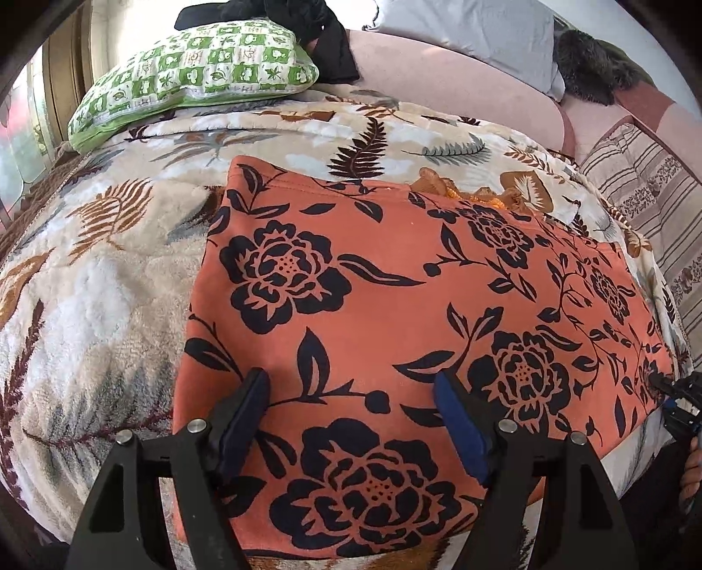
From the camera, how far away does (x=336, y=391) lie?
0.11 m

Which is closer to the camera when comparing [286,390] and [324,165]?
[286,390]

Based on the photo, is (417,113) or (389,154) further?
(417,113)

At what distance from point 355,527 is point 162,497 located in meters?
0.09

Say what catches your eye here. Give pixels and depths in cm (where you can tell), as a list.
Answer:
- cloth [395, 307]: 14.0 cm
- blanket [88, 285]

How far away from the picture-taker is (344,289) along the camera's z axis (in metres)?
0.14

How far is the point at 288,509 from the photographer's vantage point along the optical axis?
0.08 meters

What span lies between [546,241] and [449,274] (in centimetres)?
15.0

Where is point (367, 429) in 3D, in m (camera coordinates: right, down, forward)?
(0.007, 0.054, 0.105)

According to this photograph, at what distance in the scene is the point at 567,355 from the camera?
5.28 inches

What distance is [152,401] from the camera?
10.8 cm

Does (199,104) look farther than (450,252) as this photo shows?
Yes

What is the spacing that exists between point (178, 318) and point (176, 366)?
0.101 feet

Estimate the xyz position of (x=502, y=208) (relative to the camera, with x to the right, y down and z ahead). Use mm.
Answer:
(172, -106, 257)

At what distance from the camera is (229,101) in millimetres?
347

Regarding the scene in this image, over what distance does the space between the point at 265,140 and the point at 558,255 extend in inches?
14.57

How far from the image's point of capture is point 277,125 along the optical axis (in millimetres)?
309

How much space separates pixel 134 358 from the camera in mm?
116
